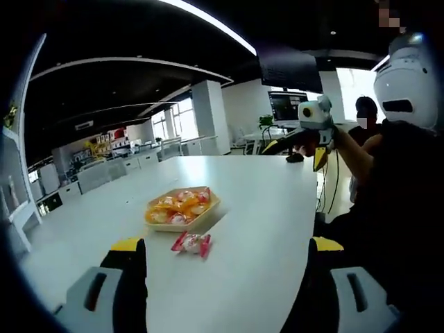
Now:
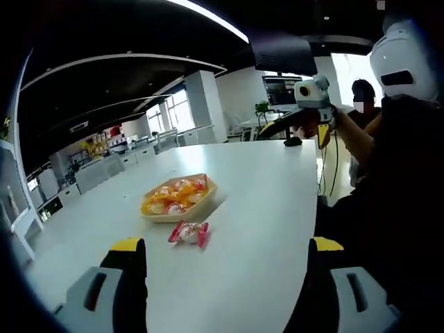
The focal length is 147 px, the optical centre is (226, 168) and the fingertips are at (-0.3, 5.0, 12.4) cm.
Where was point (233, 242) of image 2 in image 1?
[234, 254]
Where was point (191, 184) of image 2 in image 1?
[195, 196]
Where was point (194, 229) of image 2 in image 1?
[197, 240]
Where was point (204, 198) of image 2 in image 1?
[207, 210]
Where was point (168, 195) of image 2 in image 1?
[172, 206]
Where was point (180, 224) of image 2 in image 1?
[183, 234]
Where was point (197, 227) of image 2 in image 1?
[200, 239]
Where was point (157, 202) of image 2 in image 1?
[161, 212]
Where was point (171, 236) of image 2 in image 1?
[174, 246]
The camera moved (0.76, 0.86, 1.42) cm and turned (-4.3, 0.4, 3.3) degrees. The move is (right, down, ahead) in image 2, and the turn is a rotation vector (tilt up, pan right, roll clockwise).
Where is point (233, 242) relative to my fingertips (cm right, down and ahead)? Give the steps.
In image 1: (234, 254)
Lens distortion: too large to triangulate
Estimated depth ≈ 21.3 cm
Right of the camera ≈ 1.1 cm
Down from the camera ≈ 11.7 cm
From the fingertips = (right, down, depth) − fingertips = (1.1, 11.7, 21.3) − (-0.3, 5.0, 12.4) = (1.4, 6.7, 8.9) cm
Is that point where the fingertips would close? no
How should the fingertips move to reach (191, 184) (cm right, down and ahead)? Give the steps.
In image 1: (195, 196)
Lens distortion: small
Corrected for the turn = (195, 196) rotated by (4.3, -0.4, -3.3) degrees = (196, 186)
Parallax in x = 196 − 191 = 5 px, too small to triangulate
Estimated depth ≈ 37.2 cm
Right of the camera ≈ -9.1 cm
Down from the camera ≈ 4.0 cm
From the fingertips = (right, down, depth) − fingertips = (-9.1, 4.0, 37.2) − (-0.3, 5.0, 12.4) = (-8.8, -1.0, 24.8) cm
Is that point where the fingertips would close? no
